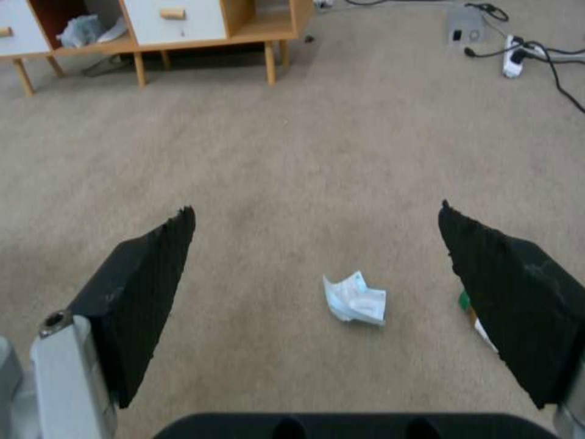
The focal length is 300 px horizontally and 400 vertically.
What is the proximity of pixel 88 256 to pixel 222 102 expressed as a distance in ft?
2.277

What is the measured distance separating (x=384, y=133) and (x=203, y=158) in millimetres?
597

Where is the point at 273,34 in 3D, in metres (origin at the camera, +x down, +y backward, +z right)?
(-0.551, -1.182, -0.075)

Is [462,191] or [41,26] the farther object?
[41,26]

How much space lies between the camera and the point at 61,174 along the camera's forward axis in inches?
42.78

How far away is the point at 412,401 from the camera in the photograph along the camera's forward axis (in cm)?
46.6

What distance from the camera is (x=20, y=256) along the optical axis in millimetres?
828

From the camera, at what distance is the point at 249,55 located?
5.169 ft

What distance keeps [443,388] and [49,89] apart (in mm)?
2220

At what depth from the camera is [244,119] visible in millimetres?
1128

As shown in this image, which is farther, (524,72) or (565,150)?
(524,72)

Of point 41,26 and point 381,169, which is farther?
point 41,26

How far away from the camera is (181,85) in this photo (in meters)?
1.459

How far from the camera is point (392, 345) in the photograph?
0.525m

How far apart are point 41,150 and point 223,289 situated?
44.11 inches

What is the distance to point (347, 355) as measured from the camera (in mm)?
525

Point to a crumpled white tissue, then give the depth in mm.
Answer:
[355, 299], 558 mm

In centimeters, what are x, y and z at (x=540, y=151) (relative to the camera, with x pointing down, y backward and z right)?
(-13.3, -77.8, 65.4)
